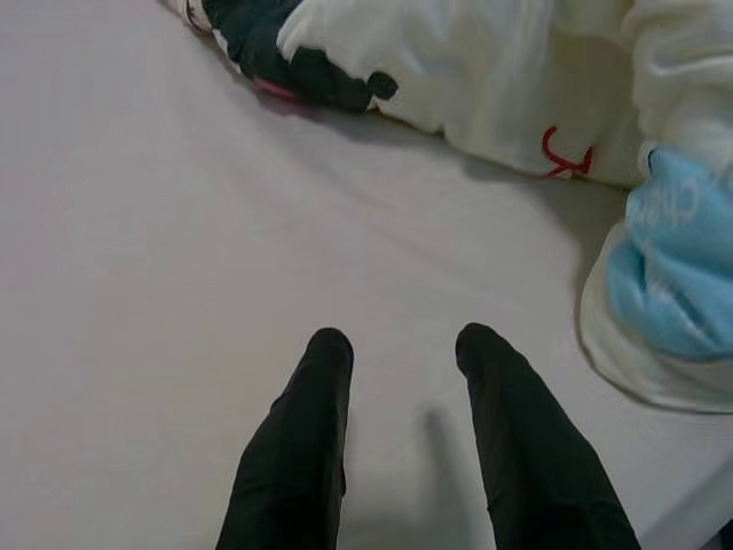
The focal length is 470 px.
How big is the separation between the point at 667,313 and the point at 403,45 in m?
0.186

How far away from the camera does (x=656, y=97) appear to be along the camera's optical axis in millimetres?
171

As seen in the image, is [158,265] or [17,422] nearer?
[17,422]

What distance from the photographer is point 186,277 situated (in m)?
0.229

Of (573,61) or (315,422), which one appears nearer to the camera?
(315,422)

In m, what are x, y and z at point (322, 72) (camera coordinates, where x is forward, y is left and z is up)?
(0.287, 0.029, 0.125)

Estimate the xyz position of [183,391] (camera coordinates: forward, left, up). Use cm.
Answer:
(19.3, 7.7, -4.8)

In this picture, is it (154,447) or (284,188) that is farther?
(284,188)

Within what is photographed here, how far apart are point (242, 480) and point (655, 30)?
19.2cm

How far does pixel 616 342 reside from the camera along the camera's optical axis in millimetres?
180

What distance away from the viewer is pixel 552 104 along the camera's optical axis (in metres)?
0.223

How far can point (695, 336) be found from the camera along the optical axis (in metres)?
0.151

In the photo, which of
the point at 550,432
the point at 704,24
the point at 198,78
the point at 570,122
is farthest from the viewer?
the point at 198,78

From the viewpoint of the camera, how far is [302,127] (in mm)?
297

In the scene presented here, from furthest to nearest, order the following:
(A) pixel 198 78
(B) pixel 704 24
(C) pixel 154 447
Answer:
(A) pixel 198 78
(C) pixel 154 447
(B) pixel 704 24

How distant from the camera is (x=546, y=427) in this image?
2.79 inches

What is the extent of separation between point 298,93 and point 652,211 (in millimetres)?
228

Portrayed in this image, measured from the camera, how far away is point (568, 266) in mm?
215

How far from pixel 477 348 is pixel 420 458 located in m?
0.092

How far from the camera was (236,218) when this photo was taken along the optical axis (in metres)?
0.252

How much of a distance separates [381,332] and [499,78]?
13.9 centimetres

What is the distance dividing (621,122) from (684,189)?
0.265 feet

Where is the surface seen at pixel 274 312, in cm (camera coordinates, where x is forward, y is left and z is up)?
(21.3, 4.3, -1.7)
